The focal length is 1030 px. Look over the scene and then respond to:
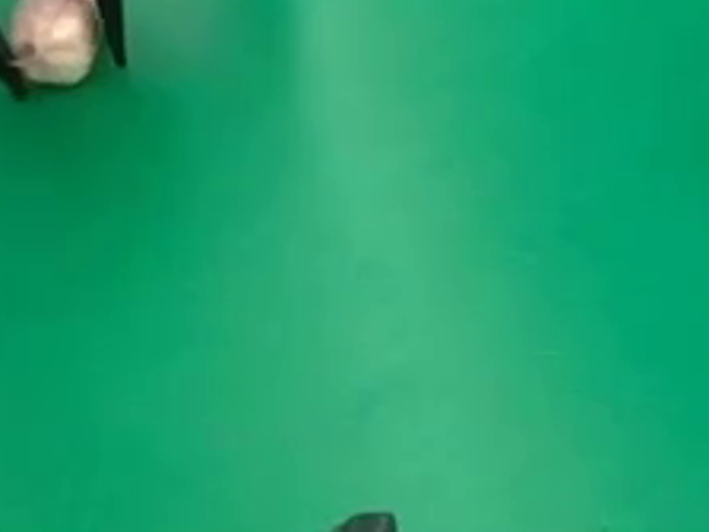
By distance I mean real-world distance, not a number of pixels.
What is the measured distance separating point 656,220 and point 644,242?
0.049 ft

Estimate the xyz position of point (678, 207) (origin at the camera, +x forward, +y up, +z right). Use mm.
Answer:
(497, 29, 161)

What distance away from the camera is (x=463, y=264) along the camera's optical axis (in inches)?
18.95

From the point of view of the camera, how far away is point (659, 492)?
1.395 ft

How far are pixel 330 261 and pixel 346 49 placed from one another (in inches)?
4.90

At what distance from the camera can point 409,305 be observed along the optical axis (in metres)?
0.47

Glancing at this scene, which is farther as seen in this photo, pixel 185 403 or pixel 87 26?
pixel 87 26

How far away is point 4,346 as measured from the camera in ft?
1.52

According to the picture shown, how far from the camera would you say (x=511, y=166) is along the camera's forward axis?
509mm

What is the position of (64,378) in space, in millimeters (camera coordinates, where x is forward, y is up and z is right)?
(456, -49, -121)

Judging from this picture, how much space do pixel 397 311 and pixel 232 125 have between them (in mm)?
127

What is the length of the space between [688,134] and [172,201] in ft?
0.84

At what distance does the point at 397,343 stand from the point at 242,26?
0.634 ft

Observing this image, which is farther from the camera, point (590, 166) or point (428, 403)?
point (590, 166)

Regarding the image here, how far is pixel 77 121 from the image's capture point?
0.52 metres

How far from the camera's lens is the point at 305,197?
19.68 inches

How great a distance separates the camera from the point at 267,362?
0.46m

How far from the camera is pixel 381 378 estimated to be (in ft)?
1.49

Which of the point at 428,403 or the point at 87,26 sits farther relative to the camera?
the point at 87,26

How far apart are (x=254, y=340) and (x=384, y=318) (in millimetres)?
58

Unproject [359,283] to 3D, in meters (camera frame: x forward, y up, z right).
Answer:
(0.477, -0.009, 0.004)
